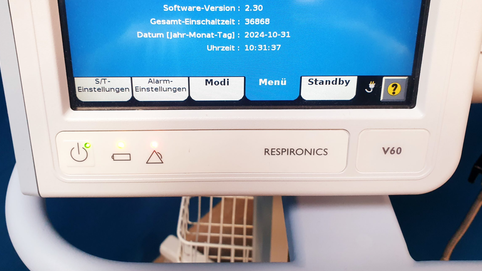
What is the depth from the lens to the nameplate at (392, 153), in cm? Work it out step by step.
Opposite edges: (357, 151), (427, 151)
Real size parallel to the image plane ≈ 5.3 cm
Apparent size = 427 − 357 = 70 px
Focal length ≈ 400 px
Depth = focal length × real size / apparent size = 400 × 5.3 / 70 = 30.3 cm
